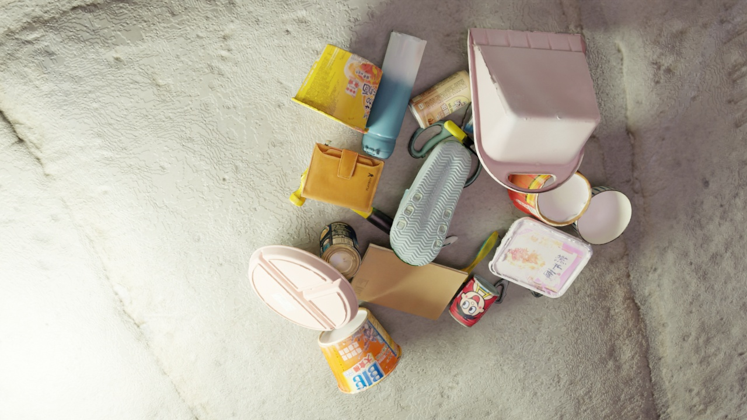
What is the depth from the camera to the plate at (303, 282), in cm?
101.4
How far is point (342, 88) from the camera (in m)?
0.849
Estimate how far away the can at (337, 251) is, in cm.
101.4
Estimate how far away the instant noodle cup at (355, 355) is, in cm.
107.9
